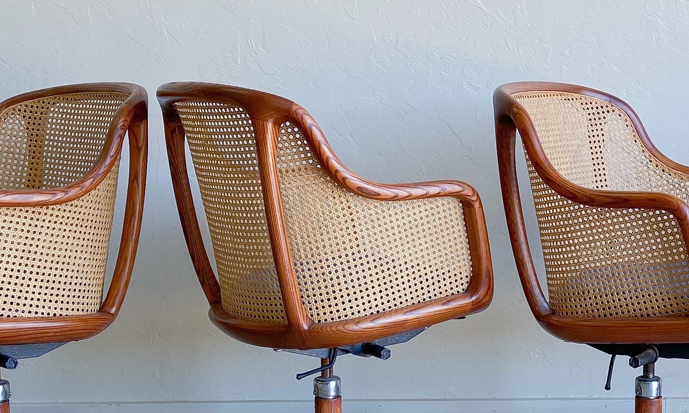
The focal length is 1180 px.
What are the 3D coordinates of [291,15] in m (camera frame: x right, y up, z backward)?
(-0.14, 0.53, -3.30)

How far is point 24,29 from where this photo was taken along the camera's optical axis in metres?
3.38

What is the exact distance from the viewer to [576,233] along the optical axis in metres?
2.60

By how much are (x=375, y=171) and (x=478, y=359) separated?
23.9 inches

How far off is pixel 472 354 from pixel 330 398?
0.65 metres

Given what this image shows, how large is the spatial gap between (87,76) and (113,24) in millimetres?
161

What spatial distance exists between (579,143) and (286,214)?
857 millimetres

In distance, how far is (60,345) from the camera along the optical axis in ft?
9.51

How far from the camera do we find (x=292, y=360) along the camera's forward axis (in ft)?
11.1

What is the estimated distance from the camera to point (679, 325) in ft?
7.99

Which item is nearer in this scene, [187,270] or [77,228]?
[77,228]

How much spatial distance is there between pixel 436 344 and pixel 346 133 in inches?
25.4

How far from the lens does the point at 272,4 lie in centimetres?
330

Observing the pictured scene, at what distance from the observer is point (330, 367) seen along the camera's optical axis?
9.22 feet

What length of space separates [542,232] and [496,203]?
0.60 m

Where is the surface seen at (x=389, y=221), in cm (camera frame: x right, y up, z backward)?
(10, -3, -258)

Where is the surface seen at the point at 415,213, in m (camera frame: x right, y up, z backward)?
(0.16, -0.02, -2.62)

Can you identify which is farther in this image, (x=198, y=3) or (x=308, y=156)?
(x=198, y=3)

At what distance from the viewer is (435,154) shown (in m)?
3.28

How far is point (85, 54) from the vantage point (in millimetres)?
3377
